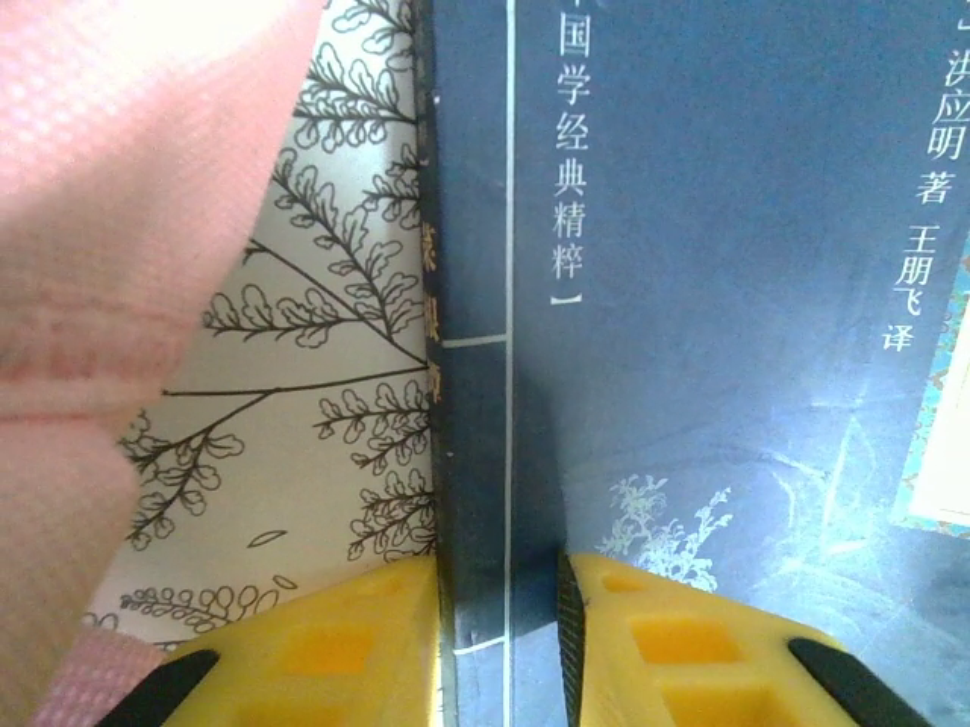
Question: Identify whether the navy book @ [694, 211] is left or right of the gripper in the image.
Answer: Right.

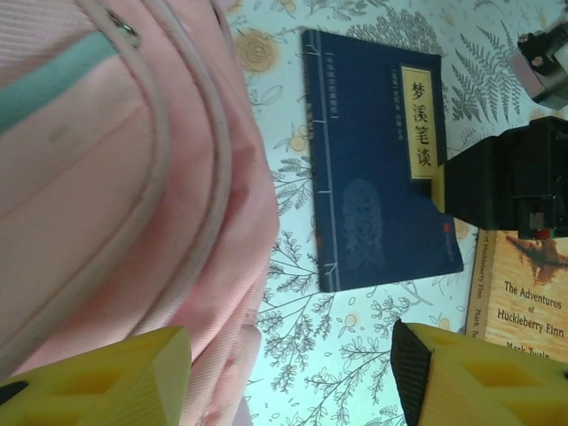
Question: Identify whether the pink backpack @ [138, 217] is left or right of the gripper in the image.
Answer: Left.

